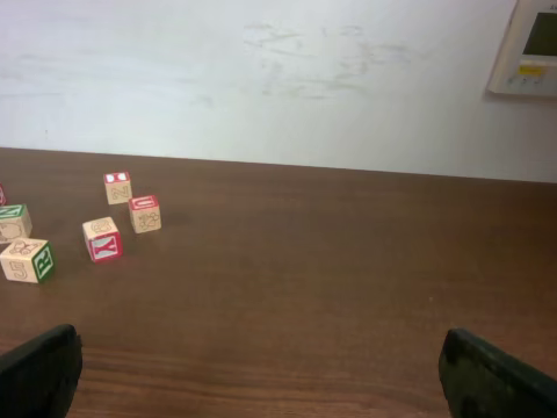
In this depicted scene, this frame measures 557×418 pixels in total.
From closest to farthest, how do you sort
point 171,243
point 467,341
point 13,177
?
point 467,341
point 171,243
point 13,177

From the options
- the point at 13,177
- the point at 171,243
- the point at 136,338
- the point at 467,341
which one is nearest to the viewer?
the point at 467,341

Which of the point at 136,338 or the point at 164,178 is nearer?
the point at 136,338

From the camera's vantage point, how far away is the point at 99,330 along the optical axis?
0.30 meters

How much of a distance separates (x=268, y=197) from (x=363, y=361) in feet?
0.91

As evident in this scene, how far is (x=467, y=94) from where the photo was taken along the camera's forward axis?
0.58 meters

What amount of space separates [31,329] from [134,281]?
0.09 m

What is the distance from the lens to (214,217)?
18.37 inches

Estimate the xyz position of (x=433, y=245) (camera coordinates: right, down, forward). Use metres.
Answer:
(0.183, 0.043, 0.457)

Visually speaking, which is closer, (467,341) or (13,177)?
(467,341)

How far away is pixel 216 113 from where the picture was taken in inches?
23.02

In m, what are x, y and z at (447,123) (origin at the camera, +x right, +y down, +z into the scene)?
(0.265, -0.134, 0.605)

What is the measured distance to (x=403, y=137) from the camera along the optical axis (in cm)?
61.4

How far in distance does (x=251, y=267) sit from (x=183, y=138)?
0.30 metres

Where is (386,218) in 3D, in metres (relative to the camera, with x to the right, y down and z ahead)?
(0.142, 0.013, 0.503)

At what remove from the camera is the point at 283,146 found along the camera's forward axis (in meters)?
0.62

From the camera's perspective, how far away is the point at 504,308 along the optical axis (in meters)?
0.37

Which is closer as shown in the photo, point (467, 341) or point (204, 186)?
point (467, 341)

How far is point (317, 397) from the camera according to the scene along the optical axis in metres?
0.27

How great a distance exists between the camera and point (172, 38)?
0.53 metres

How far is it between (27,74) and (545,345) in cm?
72.1

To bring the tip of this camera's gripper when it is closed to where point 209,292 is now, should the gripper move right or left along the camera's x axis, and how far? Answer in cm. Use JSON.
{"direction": "left", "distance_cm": 6.0}

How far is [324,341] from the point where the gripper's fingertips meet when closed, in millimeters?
235

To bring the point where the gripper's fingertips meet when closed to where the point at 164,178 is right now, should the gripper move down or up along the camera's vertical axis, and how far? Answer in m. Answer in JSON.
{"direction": "up", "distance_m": 0.080}

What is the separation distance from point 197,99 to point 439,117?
0.38 m

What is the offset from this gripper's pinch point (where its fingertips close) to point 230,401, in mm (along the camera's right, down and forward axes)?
(-28, 98, 164)

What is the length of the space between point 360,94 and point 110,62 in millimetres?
376
